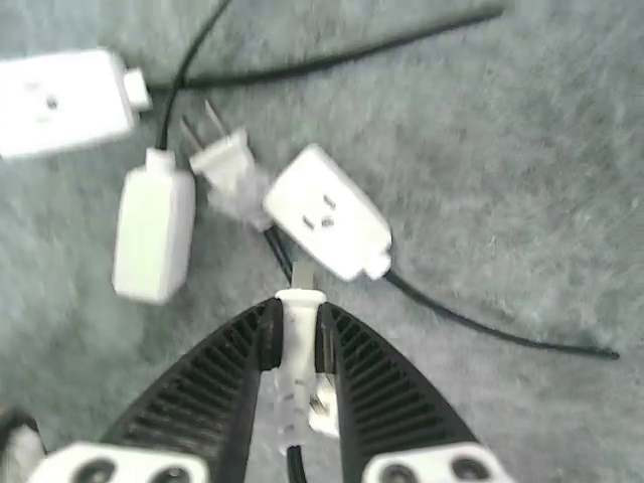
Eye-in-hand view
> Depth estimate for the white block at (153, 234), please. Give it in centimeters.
About 17.1 centimeters.
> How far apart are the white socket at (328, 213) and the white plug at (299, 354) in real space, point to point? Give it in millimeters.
About 64 millimeters.
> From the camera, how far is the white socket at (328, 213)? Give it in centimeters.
About 17.7 centimeters.
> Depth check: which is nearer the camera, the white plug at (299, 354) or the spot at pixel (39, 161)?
The white plug at (299, 354).
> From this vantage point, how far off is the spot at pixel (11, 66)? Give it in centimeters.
About 15.7 centimeters.
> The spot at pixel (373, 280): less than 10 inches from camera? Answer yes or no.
Yes.
